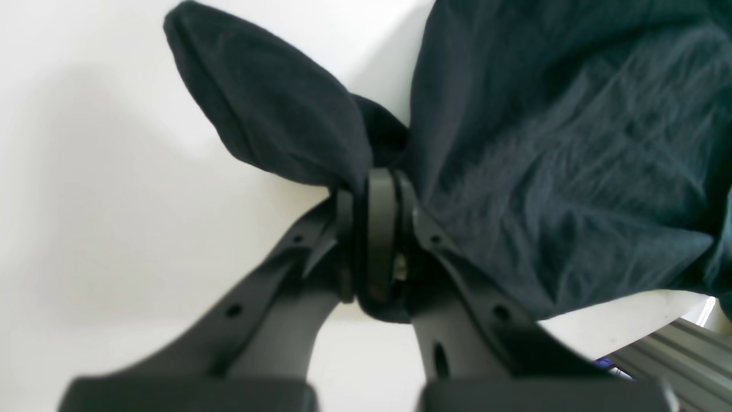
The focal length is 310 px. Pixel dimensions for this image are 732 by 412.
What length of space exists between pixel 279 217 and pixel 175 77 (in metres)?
0.09

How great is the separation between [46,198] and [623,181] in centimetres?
34.2

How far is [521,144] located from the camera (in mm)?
177

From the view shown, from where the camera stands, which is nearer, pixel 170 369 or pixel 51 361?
pixel 170 369

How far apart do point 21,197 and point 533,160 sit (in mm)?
279

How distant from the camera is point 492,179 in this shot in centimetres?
17.7

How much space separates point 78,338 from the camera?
6.75 inches

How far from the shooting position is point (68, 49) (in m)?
0.15

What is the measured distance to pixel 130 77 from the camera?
15.7cm

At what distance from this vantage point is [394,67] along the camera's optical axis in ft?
0.59

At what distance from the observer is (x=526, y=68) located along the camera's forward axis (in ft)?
0.58

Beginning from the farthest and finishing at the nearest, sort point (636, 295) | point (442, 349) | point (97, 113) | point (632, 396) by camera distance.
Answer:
1. point (636, 295)
2. point (97, 113)
3. point (442, 349)
4. point (632, 396)

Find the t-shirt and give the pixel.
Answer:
[549, 161]

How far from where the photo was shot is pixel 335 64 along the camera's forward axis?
0.569 ft

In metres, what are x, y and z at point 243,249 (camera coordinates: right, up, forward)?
(-0.075, -0.023, 0.180)

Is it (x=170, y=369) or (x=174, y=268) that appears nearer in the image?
(x=170, y=369)

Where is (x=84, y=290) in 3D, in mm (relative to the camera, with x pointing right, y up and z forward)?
(-158, -45, 168)
